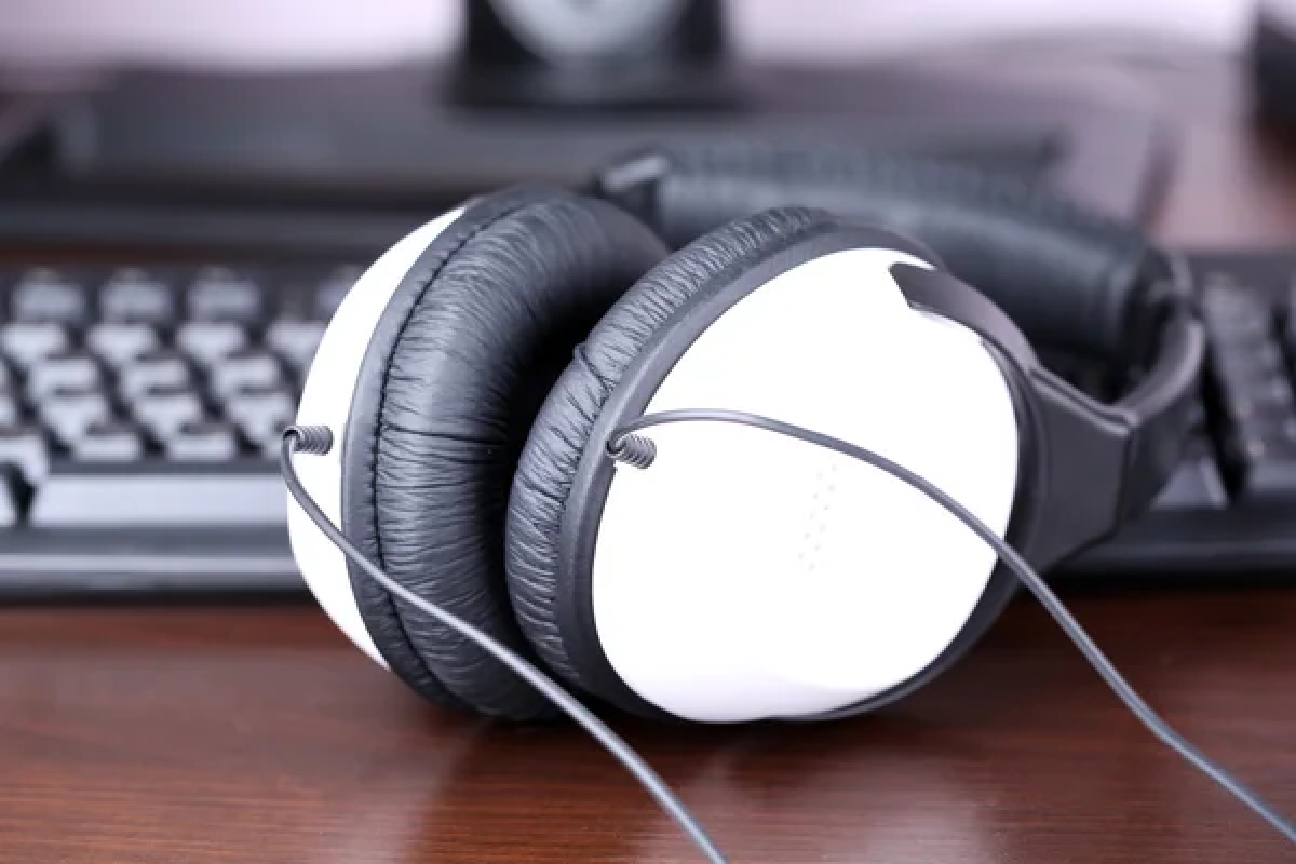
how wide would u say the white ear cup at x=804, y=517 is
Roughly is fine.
roughly 71 mm

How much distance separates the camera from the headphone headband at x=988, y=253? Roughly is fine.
roughly 694 mm

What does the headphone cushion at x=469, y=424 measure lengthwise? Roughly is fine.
roughly 95 mm

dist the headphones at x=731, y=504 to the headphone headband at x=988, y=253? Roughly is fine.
roughly 185 mm

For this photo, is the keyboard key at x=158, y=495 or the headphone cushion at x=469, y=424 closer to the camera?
the headphone cushion

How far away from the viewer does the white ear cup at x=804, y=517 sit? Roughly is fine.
roughly 540 mm

